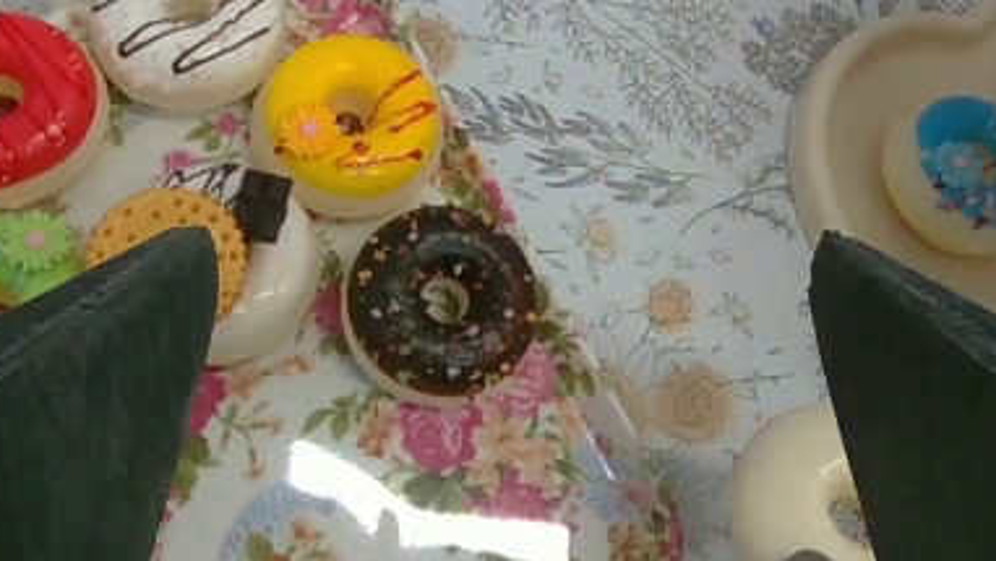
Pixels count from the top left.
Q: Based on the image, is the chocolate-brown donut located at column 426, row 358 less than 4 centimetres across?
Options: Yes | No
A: No
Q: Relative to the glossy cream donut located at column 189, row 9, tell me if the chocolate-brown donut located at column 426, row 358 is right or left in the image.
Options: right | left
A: right
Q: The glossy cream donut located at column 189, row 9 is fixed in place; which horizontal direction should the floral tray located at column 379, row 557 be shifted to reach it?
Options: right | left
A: left
